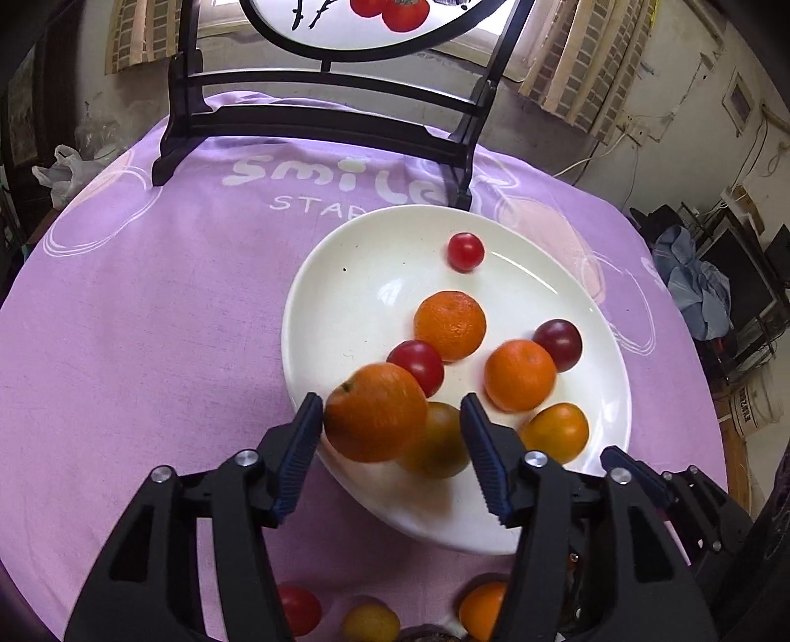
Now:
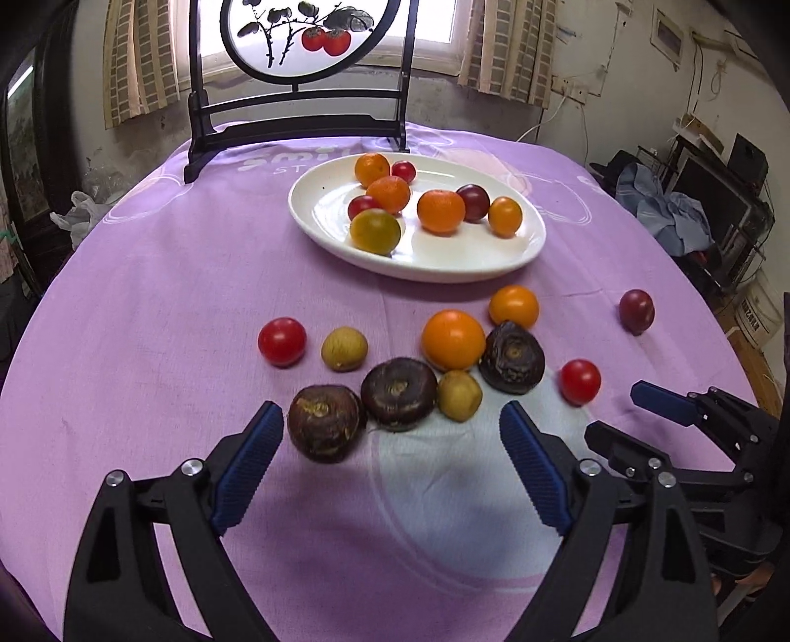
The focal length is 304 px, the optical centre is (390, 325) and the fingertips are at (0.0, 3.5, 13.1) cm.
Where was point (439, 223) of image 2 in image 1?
[515, 405]
